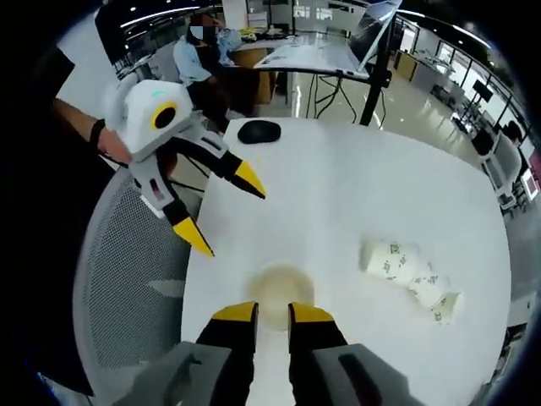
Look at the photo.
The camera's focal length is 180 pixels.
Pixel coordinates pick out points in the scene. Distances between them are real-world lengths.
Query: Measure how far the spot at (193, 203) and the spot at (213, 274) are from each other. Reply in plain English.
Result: The distance is about 14.5 cm.
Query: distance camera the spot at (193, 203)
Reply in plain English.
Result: 32.3 cm, roughly.
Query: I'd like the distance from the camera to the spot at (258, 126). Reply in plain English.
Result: The camera is 36.9 cm from the spot at (258, 126).
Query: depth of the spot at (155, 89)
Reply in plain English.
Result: Depth: 9.1 cm.
